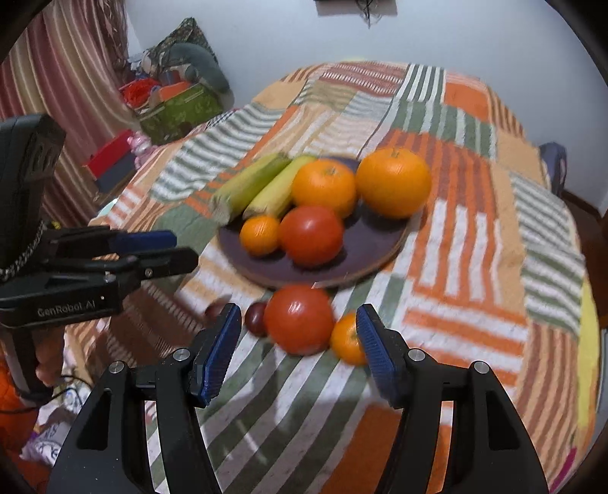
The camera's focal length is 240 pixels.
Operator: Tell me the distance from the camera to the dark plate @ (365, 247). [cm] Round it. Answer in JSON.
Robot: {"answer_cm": 19}
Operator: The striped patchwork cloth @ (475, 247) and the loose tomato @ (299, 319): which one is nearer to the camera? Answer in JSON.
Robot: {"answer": "loose tomato"}
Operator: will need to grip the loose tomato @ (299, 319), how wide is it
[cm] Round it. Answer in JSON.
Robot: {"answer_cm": 4}
